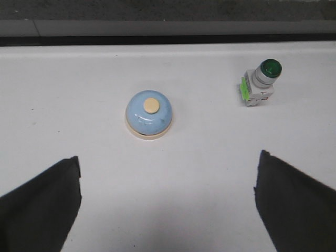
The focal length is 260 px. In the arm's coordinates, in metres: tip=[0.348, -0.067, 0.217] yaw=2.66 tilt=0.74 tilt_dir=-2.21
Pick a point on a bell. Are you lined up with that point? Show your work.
Bell: pixel (149, 115)
Where the gripper would land if it went straight down: (136, 205)
Error right in the image ≈ 0.006 m
Error up in the image ≈ 0.097 m
Image right, in the arm's axes = (cos(yaw), sin(yaw)) = (cos(2.66), sin(2.66)) = (-0.886, 0.463)
Image up, in the arm's axes = (-sin(yaw), cos(yaw)) = (-0.463, -0.886)
Move = error right · image right + error up · image up = 0.006 · (-0.886, 0.463) + 0.097 · (-0.463, -0.886) = (-0.050, -0.083) m
Goal = tip + move = (0.348, -0.067) + (-0.050, -0.083) = (0.298, -0.150) m
Length of the move = √((-0.050)² + (-0.083)²) = 0.097 m
Lined up (within 0.02 m)? 0.097 ≥ 0.02, so no
